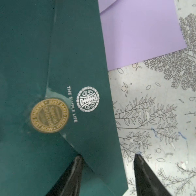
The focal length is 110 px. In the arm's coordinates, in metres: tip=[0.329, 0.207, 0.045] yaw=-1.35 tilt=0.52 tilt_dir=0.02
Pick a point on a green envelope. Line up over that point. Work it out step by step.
Green envelope: pixel (3, 50)
Spot straight below the gripper: (105, 147)
Error right in the picture ~ -0.073 m
Error up in the picture ~ 0.077 m
Picture right, in the arm's axes = (cos(yaw), sin(yaw)) = (cos(-1.35), sin(-1.35)) = (0.219, -0.976)
Picture up, in the arm's axes = (-sin(yaw), cos(yaw)) = (0.976, 0.219)
Move = error right * picture right + error up * picture up = -0.073 * (0.219, -0.976) + 0.077 * (0.976, 0.219) = (0.059, 0.088) m
Goal = tip + move = (0.329, 0.207) + (0.059, 0.088) = (0.388, 0.295) m
Length of the move = sqrt(0.059**2 + 0.088**2) = 0.106 m
Already lined up (within 0.02 m)? 0.106 >= 0.02, so no
